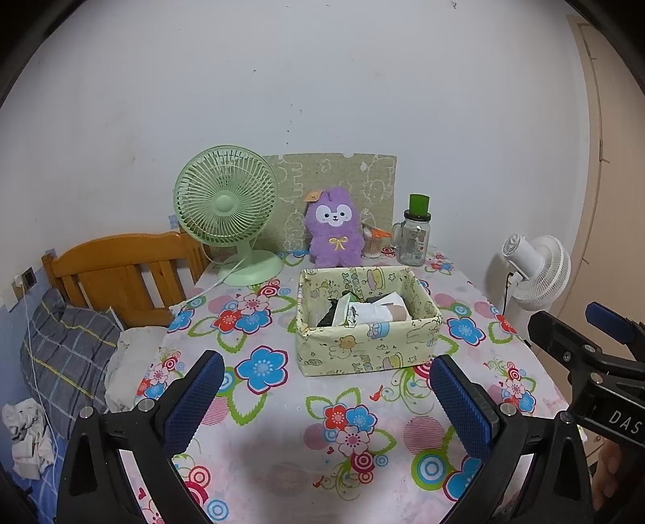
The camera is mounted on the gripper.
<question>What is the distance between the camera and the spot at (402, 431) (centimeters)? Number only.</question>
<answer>26.1</answer>
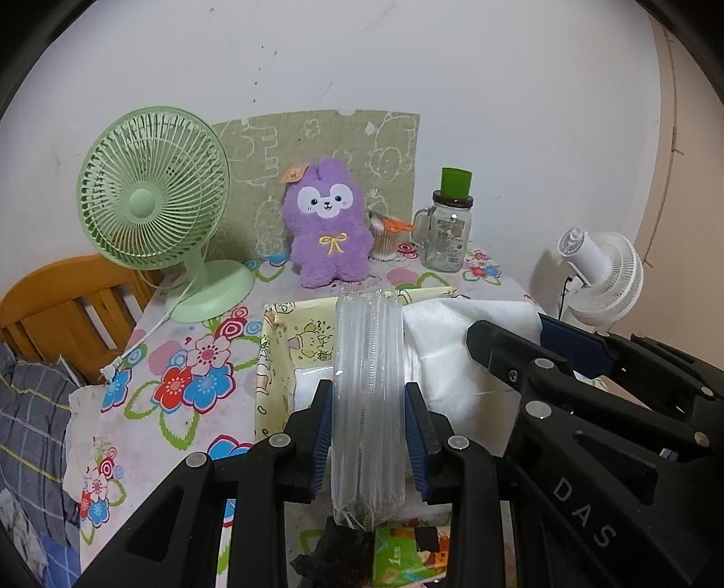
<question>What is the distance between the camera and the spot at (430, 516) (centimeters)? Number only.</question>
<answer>17.4</answer>
